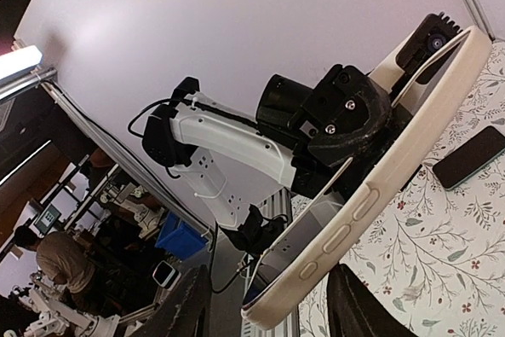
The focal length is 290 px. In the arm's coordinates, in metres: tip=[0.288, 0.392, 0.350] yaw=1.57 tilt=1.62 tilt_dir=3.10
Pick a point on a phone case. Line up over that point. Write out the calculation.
Phone case: at (282, 296)
Where the gripper would land: (269, 280)
Error right in the image ≈ 0.002 m
Error up in the image ≈ -0.006 m
Image right, in the arm's axes = (cos(yaw), sin(yaw)) = (cos(1.57), sin(1.57)) = (0.001, 1.000)
Image up, in the arm's axes = (-sin(yaw), cos(yaw)) = (-1.000, 0.001)
Move = error right * image right + error up * image up = 0.002 * (0.001, 1.000) + (-0.006) * (-1.000, 0.001) = (0.006, 0.002) m
New position = tip + move = (0.288, 0.392) + (0.006, 0.002) = (0.294, 0.394) m
Distance to move = sqrt(0.006^2 + 0.002^2) = 0.006 m
Lined up to begin with (within 0.02 m)? 0.006 < 0.02, so yes
